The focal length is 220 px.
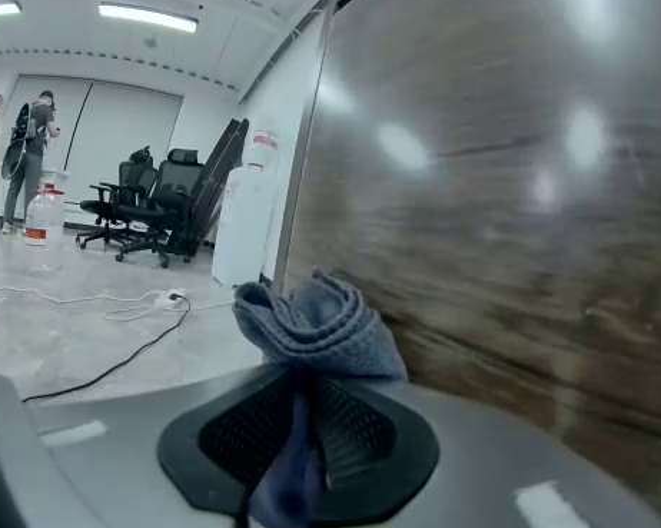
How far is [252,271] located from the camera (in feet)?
4.455

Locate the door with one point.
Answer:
[542, 213]

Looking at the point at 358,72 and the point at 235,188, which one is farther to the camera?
the point at 235,188

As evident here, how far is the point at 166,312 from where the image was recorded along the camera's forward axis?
28.63 inches

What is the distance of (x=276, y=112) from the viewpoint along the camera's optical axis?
1661 mm

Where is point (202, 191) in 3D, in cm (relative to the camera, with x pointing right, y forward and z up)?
(-127.9, 187.2, 74.3)

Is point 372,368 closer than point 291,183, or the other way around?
point 372,368

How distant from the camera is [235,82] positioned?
2.460 m

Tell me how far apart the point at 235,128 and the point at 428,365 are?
8.768ft

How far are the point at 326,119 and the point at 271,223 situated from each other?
1.327 m

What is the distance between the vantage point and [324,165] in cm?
13.4

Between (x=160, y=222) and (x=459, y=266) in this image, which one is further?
(x=160, y=222)

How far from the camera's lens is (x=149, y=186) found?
1.823 m

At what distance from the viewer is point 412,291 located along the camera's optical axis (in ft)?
0.271

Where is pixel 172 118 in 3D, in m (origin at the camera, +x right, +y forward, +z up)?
(-2.270, 2.288, 2.167)

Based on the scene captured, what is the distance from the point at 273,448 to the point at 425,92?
0.181 m

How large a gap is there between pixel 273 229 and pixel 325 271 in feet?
4.349

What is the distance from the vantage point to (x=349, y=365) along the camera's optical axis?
9.4cm

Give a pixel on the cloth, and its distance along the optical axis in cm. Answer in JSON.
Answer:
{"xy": [322, 321], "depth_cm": 10.3}
